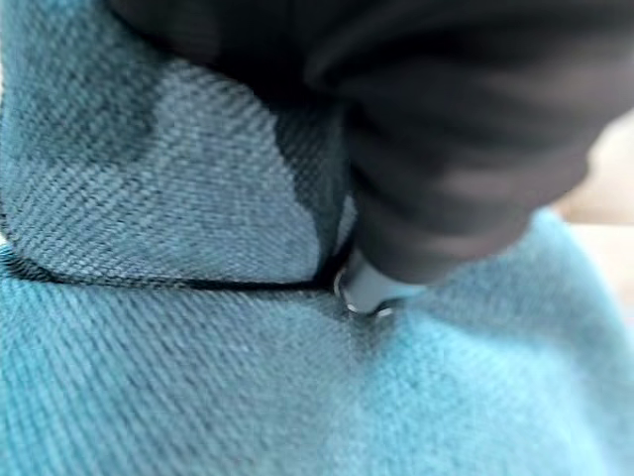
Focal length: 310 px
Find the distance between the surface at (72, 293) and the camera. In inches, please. 3 in
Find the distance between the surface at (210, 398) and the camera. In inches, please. 3 in
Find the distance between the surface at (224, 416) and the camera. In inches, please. 3 in
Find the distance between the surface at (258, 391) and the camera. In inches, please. 3 in
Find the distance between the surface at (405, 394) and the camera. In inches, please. 4 in
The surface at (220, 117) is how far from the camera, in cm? 6 cm
